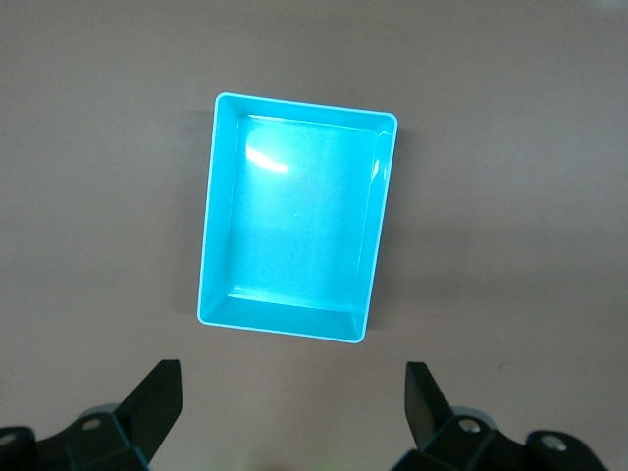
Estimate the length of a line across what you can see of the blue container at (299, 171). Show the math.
Real span ≈ 24.2 cm
Edges: (207, 207), (381, 229)
Span in pixels = √((381 - 207)² + (229 - 207)²) = 175 px
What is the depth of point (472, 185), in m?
0.607
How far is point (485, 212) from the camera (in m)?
0.613
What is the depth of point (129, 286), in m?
0.635
